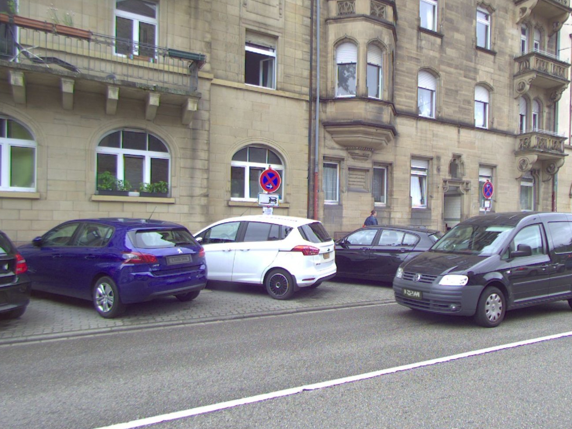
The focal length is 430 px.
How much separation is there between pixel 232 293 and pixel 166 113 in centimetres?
661

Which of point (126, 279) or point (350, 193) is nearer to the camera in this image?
point (126, 279)

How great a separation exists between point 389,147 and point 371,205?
7.86 feet

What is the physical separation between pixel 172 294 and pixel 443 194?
15.5 meters

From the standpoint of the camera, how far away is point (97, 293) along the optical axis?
7.11 m

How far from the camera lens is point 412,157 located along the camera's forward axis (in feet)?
59.2

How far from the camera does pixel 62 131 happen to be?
1191 cm

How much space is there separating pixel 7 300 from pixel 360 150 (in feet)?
41.0

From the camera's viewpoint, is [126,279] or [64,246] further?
[64,246]

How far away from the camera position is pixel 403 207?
57.4 feet

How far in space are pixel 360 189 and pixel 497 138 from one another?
8511mm

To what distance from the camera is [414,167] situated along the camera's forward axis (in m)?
18.6

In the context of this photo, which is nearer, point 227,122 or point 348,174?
point 227,122

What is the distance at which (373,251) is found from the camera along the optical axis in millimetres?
10001

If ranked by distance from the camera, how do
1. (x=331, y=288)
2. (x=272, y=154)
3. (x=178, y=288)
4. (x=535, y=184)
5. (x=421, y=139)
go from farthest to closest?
(x=535, y=184)
(x=421, y=139)
(x=272, y=154)
(x=331, y=288)
(x=178, y=288)

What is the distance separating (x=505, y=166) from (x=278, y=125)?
12.3m

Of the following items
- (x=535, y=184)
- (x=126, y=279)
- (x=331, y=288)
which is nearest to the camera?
(x=126, y=279)

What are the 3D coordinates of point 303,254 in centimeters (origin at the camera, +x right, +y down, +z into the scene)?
(34, 74, 829)

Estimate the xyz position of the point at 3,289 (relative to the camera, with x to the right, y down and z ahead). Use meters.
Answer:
(-3.73, 0.97, 6.12)

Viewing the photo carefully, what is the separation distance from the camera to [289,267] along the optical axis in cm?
833

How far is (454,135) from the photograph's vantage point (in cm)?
1887

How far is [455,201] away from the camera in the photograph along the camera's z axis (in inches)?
771

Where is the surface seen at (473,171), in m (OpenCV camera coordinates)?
(8.68, -1.90, 19.32)
